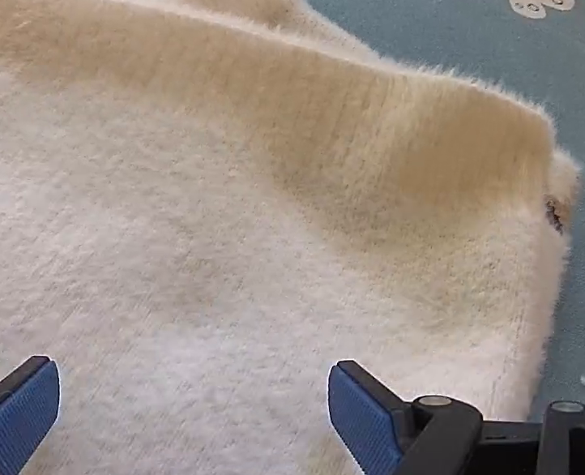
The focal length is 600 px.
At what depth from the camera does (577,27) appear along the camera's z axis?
35.6cm

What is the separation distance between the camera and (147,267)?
0.19m

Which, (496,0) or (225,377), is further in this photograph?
(496,0)

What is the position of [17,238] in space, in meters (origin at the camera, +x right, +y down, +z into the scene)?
(-0.091, 0.000, 0.186)

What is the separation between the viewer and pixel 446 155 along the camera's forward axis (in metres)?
0.21

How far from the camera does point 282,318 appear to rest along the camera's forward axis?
0.19m

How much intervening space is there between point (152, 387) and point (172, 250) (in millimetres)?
47

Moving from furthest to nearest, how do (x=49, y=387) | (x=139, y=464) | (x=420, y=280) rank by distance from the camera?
(x=420, y=280)
(x=139, y=464)
(x=49, y=387)

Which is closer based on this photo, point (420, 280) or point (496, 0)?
point (420, 280)

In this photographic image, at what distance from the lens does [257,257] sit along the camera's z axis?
0.660ft

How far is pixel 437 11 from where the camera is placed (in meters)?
0.34

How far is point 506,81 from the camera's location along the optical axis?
31.1cm

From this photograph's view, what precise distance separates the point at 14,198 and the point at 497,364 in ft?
0.56

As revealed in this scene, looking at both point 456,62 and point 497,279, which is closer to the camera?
point 497,279

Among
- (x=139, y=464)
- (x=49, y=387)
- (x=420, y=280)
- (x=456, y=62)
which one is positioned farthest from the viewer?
(x=456, y=62)

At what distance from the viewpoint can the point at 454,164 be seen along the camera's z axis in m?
0.21

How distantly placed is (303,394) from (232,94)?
120mm

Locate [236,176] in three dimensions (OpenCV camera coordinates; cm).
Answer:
(-2.0, -2.2, 21.7)

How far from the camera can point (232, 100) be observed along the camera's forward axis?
0.23 meters

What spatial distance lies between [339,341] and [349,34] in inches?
7.36

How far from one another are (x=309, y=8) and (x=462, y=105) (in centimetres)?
11.4

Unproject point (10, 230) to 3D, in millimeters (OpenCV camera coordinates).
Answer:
(-95, -2, 188)

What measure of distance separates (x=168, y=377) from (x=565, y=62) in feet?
0.98
